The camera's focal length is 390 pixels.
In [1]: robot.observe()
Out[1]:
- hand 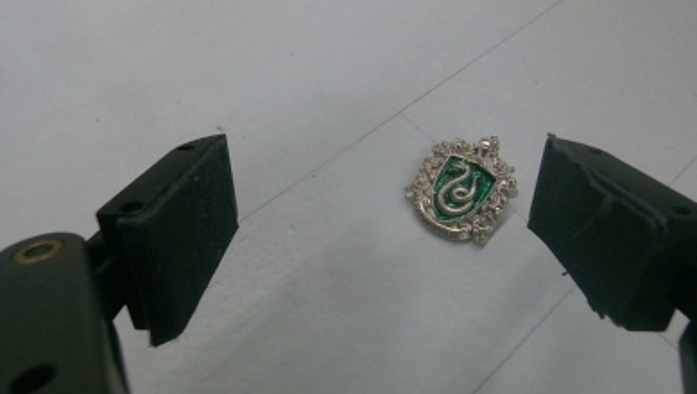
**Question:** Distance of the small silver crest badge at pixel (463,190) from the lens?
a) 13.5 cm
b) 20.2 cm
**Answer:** a) 13.5 cm

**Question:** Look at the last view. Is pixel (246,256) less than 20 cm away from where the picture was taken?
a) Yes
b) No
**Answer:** a) Yes

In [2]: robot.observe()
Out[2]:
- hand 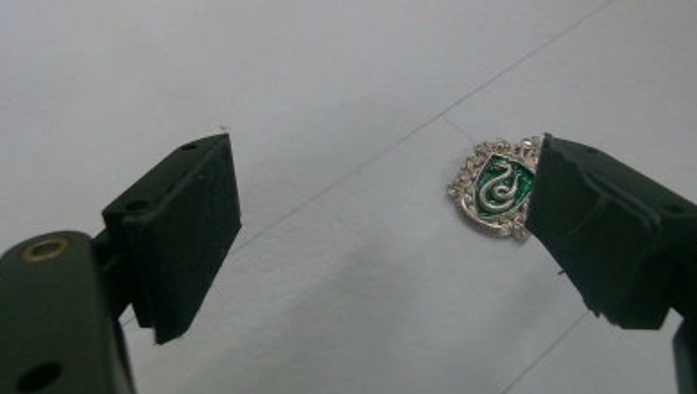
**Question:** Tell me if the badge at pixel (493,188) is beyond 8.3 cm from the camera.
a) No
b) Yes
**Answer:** b) Yes

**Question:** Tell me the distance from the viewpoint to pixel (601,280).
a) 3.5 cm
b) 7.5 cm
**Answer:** b) 7.5 cm

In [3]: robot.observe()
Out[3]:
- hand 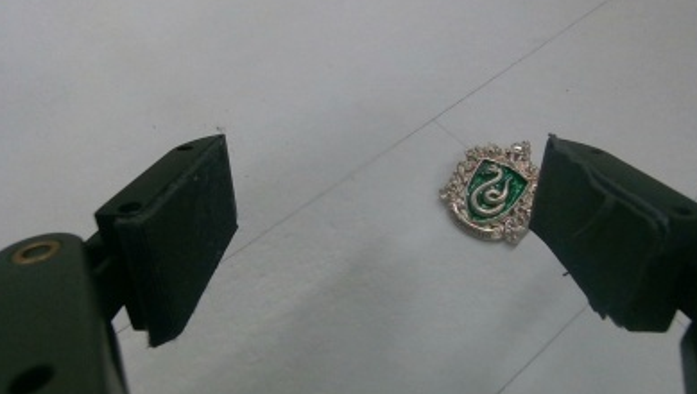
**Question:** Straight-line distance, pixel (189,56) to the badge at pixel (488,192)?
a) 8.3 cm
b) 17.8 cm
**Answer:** b) 17.8 cm

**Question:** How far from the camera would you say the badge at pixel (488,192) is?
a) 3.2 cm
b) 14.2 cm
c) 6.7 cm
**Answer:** b) 14.2 cm

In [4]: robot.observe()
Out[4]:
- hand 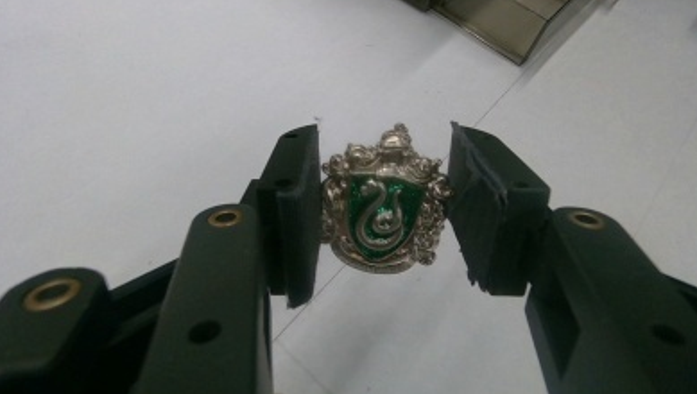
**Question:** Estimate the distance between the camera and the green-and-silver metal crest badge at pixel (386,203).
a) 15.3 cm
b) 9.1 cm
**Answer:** b) 9.1 cm

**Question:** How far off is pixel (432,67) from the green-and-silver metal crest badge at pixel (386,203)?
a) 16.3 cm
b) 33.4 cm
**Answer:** a) 16.3 cm

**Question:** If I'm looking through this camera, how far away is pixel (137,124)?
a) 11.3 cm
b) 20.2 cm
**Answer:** b) 20.2 cm

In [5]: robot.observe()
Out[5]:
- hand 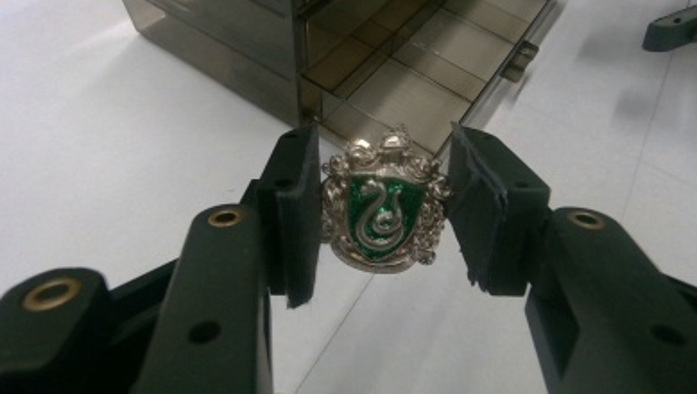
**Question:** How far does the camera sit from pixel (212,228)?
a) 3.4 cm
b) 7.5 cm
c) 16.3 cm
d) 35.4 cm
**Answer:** b) 7.5 cm

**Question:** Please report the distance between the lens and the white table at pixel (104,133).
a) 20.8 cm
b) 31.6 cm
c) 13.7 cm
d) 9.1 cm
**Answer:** a) 20.8 cm

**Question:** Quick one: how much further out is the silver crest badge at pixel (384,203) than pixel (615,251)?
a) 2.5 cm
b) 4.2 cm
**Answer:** a) 2.5 cm

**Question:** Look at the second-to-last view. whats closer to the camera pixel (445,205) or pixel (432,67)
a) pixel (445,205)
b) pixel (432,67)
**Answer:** a) pixel (445,205)

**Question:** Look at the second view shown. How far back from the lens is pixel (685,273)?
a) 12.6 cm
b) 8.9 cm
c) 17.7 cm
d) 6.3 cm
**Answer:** d) 6.3 cm

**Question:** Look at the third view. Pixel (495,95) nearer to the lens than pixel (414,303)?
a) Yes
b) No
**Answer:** b) No

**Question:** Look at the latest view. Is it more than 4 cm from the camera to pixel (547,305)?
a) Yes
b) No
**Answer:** a) Yes

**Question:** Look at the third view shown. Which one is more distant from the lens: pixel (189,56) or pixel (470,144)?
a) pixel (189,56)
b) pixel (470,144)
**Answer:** a) pixel (189,56)

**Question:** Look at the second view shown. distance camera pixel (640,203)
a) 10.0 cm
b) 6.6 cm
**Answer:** b) 6.6 cm

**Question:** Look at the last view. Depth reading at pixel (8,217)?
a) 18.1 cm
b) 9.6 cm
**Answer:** a) 18.1 cm

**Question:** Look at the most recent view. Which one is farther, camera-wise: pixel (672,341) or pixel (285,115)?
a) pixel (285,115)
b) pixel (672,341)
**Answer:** a) pixel (285,115)

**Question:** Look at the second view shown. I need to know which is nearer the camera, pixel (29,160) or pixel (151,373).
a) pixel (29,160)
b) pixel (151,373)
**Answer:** b) pixel (151,373)

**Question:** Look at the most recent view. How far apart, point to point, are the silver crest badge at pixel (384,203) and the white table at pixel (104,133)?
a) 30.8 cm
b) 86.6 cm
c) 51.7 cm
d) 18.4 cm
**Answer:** d) 18.4 cm

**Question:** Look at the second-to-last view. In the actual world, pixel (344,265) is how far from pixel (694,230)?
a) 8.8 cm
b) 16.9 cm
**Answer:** b) 16.9 cm

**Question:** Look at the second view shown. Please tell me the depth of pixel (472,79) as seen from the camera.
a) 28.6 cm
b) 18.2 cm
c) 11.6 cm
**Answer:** b) 18.2 cm

